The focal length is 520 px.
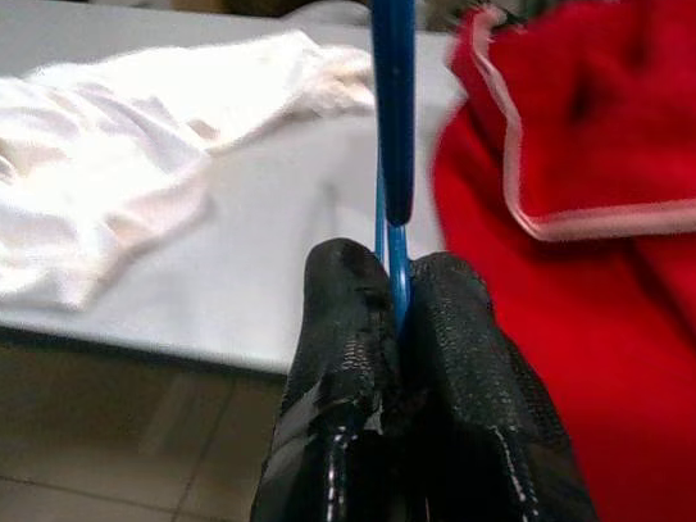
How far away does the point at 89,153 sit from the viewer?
33.6cm

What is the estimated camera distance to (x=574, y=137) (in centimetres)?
31.3

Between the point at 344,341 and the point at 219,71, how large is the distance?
53.6 cm

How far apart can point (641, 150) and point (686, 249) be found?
0.057 metres

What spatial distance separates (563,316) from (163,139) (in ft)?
0.886

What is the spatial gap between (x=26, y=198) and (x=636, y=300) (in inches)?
13.75

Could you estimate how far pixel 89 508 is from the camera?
849mm

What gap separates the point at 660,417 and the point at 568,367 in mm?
41

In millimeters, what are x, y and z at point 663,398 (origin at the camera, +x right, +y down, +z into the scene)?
(139, 61, 223)

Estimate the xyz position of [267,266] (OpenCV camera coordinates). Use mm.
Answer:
(-46, 3, 299)

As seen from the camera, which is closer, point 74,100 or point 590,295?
point 590,295

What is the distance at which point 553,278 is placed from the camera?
0.946 feet

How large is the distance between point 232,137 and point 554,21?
0.854ft

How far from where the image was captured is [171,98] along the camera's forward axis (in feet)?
1.485

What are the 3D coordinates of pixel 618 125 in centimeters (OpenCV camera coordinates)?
(15.1, -7.5, 27.7)

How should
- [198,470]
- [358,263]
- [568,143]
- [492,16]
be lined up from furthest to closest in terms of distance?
1. [198,470]
2. [492,16]
3. [568,143]
4. [358,263]

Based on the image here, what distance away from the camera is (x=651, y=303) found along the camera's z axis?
263 millimetres

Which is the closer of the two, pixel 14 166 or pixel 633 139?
pixel 633 139

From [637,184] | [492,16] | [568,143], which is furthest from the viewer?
[492,16]

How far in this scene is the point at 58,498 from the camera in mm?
860

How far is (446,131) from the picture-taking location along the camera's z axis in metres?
0.393

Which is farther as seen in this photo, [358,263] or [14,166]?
[14,166]

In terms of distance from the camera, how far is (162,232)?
0.312 metres
